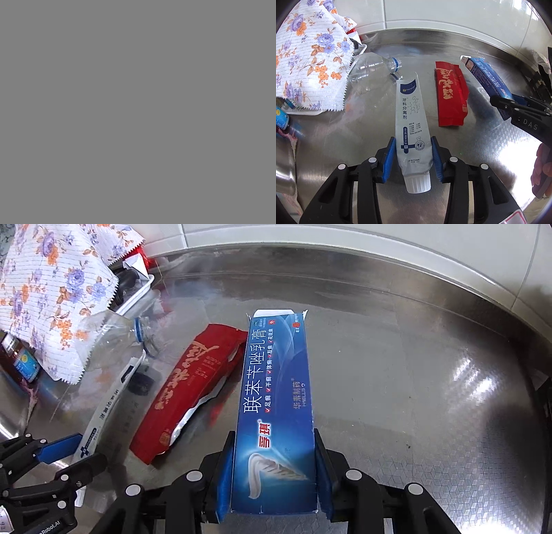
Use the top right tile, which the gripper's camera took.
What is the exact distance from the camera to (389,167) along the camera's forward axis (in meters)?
0.082

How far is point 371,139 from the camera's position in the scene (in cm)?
13.2

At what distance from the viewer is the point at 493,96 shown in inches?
5.20

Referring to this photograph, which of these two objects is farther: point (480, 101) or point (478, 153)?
point (480, 101)

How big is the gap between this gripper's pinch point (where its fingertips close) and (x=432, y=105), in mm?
63

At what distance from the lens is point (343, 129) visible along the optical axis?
0.137m

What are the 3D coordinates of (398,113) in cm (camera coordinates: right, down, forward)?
(-2.0, 0.1, 13.7)

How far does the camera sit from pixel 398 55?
236mm

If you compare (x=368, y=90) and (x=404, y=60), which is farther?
(x=404, y=60)

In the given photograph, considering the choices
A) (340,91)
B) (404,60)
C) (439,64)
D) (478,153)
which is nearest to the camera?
(478,153)

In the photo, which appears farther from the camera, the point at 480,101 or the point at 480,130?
the point at 480,101

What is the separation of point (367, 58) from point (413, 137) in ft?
0.429

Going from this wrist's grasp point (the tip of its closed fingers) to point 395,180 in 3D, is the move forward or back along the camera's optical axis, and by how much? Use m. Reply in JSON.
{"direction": "back", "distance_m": 0.024}

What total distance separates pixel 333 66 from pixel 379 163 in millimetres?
188

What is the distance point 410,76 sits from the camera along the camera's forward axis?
0.195 metres

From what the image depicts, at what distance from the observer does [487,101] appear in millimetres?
169

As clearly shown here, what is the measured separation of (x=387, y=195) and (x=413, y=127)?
0.092m

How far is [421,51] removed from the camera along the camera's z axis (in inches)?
9.90

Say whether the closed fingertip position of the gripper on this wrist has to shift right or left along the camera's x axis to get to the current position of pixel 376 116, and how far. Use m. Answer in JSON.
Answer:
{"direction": "left", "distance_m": 0.054}

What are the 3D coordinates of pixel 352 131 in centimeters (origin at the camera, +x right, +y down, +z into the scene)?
(-8.9, 2.7, 13.6)

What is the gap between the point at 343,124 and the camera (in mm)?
141

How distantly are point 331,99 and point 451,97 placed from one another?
0.198m

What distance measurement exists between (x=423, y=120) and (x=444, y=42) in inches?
11.88

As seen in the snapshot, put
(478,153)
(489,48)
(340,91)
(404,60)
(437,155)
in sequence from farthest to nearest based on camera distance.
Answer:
(489,48) → (404,60) → (340,91) → (478,153) → (437,155)

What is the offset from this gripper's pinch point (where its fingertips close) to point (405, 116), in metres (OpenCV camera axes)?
(-0.010, -0.031, 0.003)

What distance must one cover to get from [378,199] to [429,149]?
0.091 meters

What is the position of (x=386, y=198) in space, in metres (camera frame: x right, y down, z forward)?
(-0.033, 0.103, 0.093)
